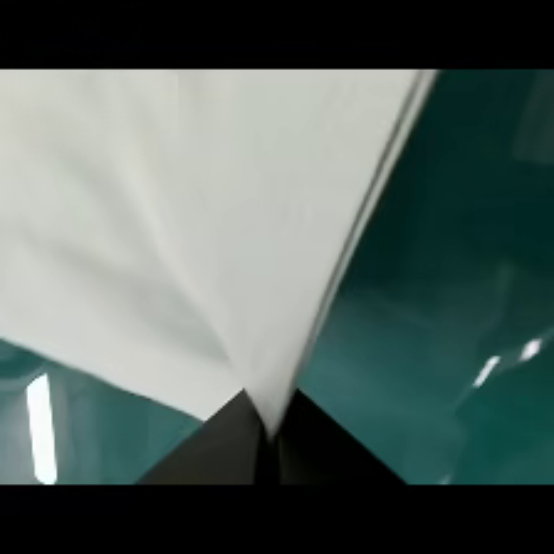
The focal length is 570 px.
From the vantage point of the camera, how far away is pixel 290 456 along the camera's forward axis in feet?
0.398

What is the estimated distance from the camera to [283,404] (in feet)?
0.474
